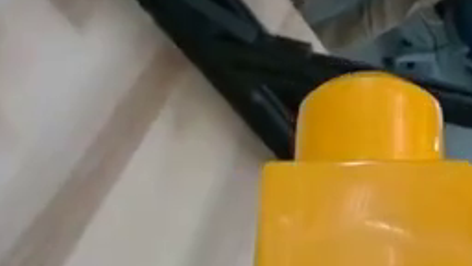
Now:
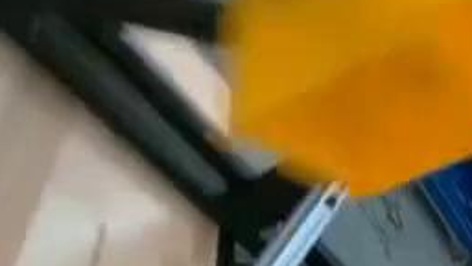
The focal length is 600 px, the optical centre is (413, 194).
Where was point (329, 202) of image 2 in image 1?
out of view
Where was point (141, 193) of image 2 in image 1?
hidden
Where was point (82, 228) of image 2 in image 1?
out of view
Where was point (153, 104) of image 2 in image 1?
hidden
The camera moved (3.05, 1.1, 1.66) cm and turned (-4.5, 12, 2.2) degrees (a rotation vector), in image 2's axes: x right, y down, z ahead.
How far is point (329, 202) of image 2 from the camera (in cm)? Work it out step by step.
In image 1: out of view, so can't triangulate
Depth by eye ~ 45.5 cm
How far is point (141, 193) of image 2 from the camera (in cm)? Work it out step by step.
In image 1: hidden, so can't triangulate
Depth by eye ~ 40.0 cm
